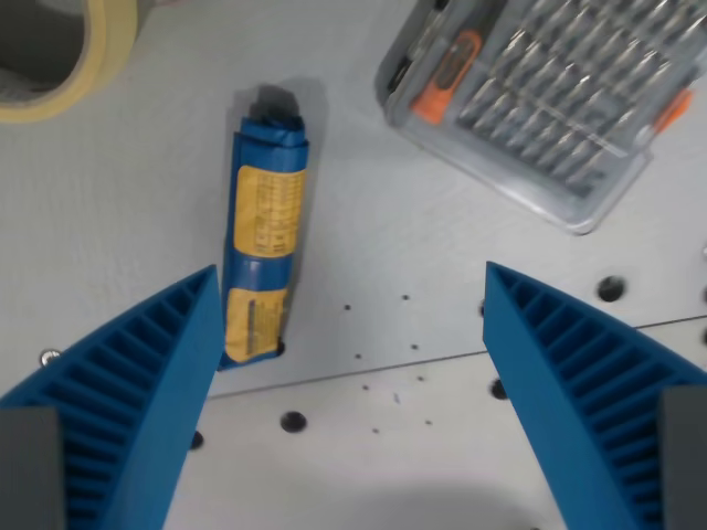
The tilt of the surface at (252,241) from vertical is 75 degrees.
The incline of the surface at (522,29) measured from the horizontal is 4 degrees.
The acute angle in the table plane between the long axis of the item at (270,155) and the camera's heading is 11 degrees.
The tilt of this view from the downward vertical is 26 degrees.
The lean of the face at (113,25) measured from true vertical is 1 degree.
